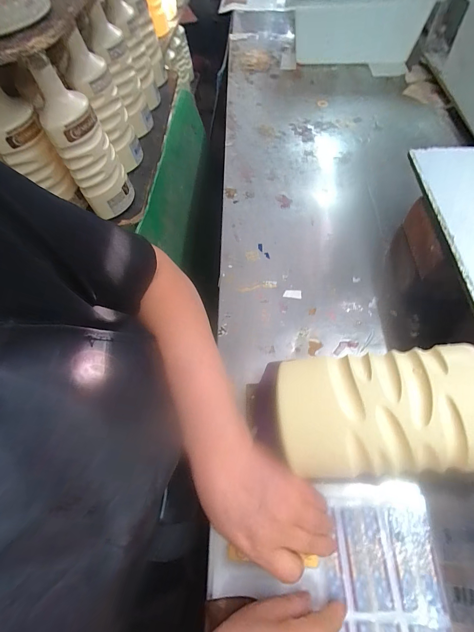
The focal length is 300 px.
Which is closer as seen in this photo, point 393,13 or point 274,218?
point 274,218

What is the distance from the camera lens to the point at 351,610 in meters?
0.29

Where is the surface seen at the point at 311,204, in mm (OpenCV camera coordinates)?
(145, -217, 578)

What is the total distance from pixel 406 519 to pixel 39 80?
686 millimetres

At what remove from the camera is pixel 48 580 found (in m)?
0.17

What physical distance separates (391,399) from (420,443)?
38 millimetres

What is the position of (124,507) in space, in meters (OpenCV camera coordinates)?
(-0.079, 0.134, 0.208)

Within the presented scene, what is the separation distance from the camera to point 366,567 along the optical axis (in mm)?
305

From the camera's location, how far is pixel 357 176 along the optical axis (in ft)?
2.02

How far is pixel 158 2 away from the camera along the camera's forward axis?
0.77 metres

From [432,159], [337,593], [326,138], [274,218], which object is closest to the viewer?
[337,593]

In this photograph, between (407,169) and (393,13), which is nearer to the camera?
(407,169)

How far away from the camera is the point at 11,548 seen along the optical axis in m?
0.16

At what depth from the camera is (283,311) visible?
0.46m

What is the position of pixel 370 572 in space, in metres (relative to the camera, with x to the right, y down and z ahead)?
(0.136, 0.261, 0.303)

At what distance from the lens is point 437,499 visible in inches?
12.64

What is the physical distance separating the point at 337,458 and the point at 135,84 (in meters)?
0.74

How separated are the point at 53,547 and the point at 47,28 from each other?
0.49 metres

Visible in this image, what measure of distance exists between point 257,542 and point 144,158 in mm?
699

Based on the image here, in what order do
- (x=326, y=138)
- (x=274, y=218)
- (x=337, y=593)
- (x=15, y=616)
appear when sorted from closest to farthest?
(x=15, y=616) → (x=337, y=593) → (x=274, y=218) → (x=326, y=138)

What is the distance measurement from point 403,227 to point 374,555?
434 mm

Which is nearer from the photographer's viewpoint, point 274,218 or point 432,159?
point 432,159

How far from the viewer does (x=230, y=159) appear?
2.133 feet
